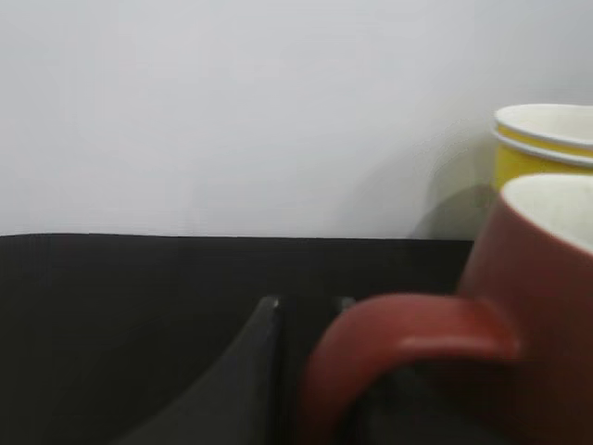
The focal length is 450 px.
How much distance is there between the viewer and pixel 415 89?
23.3 cm

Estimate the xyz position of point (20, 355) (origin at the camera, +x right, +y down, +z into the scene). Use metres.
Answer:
(-0.108, 0.058, 0.180)

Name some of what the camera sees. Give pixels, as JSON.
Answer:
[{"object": "red cup", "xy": [547, 279]}]

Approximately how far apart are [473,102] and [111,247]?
8.27 inches

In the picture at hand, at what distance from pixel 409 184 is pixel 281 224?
0.249 feet

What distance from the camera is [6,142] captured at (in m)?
0.250

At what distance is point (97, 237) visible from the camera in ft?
0.868

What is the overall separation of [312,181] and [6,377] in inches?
6.41

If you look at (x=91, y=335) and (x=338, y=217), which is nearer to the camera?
(x=91, y=335)

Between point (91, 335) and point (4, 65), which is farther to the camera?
point (4, 65)

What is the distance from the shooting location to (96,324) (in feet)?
0.649

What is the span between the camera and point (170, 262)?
24.4 centimetres

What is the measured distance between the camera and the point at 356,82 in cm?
23.3

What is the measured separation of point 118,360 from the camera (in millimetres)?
179

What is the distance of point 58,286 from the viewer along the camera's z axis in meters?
0.224

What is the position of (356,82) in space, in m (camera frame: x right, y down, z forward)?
(0.030, -0.064, 0.233)

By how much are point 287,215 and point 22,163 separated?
0.149 meters

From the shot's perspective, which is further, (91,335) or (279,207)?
(279,207)
